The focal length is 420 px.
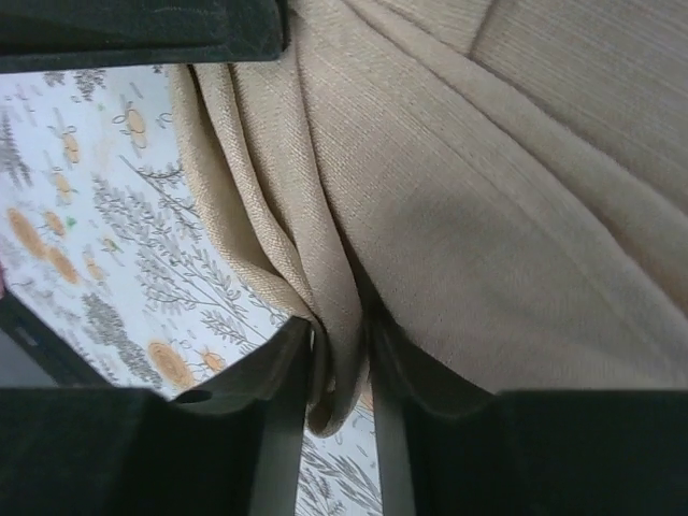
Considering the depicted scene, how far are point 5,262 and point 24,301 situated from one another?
0.04m

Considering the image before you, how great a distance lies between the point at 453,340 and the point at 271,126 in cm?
8.4

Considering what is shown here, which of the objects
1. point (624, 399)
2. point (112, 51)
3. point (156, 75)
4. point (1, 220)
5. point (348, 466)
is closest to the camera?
point (624, 399)

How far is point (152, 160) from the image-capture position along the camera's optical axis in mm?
182

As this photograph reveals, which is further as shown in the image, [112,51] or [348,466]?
[348,466]

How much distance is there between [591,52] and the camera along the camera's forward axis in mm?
87

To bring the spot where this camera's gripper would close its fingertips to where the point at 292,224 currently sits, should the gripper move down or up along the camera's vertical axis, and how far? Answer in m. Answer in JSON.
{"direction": "up", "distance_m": 0.031}

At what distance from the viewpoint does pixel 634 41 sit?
8.2cm

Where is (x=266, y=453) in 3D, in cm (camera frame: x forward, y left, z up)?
(6.5, 1.2, -2.9)

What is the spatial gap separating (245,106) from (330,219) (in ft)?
0.14

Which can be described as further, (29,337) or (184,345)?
(29,337)

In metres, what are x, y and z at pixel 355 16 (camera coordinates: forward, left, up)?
(0.103, -0.003, 0.060)

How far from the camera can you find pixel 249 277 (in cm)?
14.2

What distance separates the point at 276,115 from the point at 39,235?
0.26 m

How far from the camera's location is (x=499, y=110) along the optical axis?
9.7 cm

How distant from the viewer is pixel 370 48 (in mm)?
104

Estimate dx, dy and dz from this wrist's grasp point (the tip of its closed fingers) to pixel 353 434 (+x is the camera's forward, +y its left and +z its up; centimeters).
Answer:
(5.2, -0.6, -6.3)

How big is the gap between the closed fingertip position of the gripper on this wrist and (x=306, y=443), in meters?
0.11

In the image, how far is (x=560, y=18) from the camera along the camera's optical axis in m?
0.09

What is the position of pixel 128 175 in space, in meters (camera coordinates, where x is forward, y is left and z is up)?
(0.197, 0.101, 0.041)

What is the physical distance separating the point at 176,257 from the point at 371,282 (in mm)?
119

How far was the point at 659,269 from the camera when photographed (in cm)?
9.5

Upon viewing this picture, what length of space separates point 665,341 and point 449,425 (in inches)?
3.35

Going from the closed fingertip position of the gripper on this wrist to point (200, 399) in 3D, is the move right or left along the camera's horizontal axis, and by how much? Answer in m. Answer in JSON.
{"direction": "left", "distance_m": 0.022}

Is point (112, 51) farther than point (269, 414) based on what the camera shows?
Yes

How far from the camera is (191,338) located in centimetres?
24.1

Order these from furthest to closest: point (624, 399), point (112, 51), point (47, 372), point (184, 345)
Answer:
point (47, 372), point (184, 345), point (112, 51), point (624, 399)
